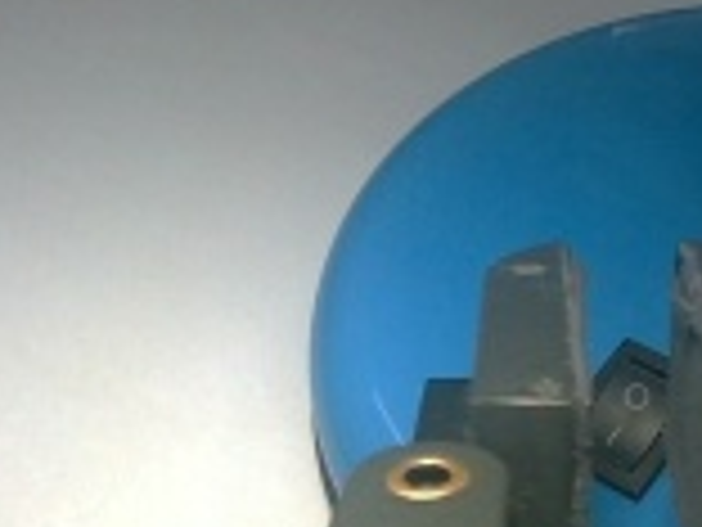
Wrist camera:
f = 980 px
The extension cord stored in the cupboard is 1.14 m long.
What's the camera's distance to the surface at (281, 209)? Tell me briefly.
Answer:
20.5cm or so.
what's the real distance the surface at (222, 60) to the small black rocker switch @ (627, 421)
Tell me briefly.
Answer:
It's about 14.8cm.
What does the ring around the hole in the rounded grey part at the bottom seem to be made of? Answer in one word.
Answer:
Metal
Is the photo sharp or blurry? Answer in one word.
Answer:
Blurry
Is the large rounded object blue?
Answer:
Yes, the large rounded object is blue.
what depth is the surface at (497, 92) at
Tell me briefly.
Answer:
Depth: 17.8cm.
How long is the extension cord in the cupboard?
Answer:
1.14 m
